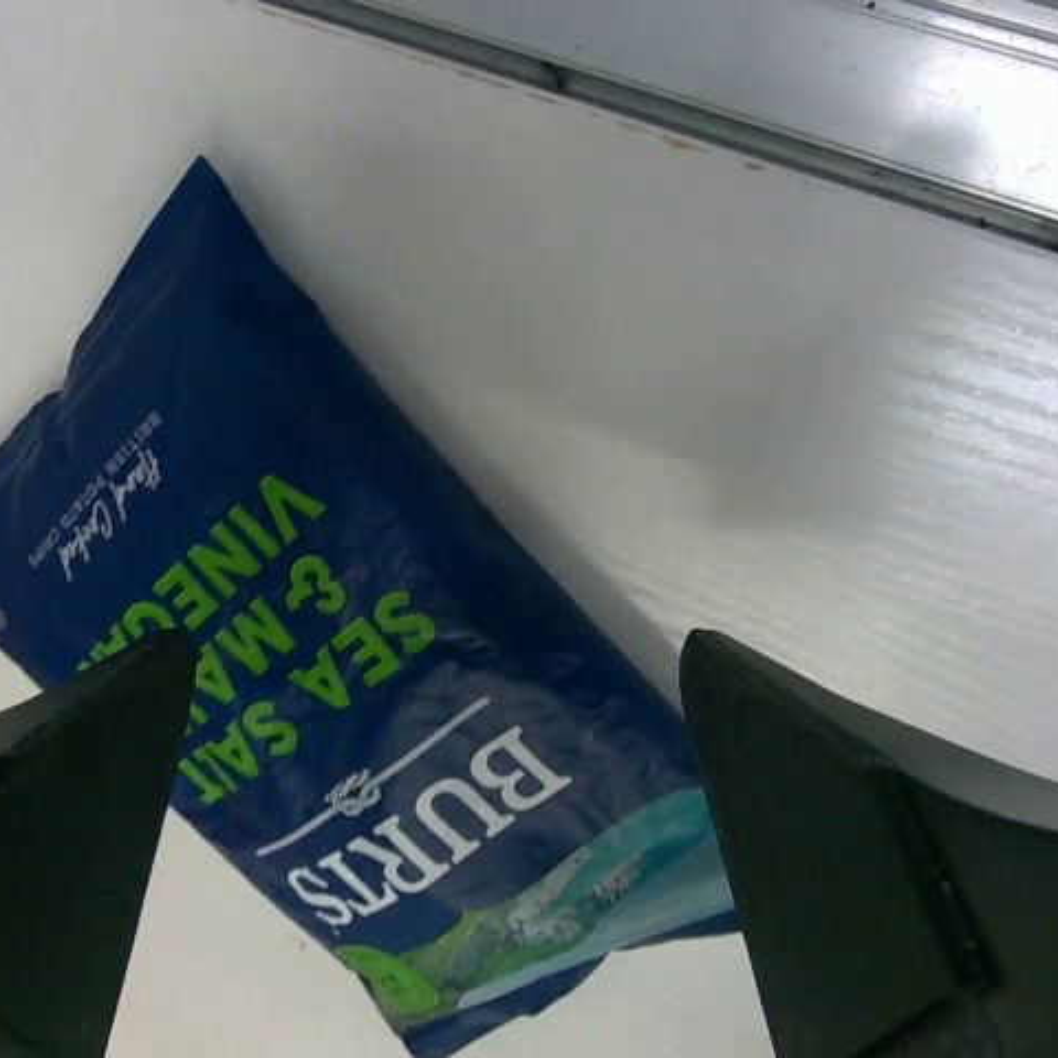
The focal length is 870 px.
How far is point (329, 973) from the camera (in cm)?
26.4
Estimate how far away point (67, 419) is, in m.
0.19
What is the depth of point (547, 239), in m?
0.16
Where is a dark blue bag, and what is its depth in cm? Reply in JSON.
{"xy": [430, 761], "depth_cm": 18.2}
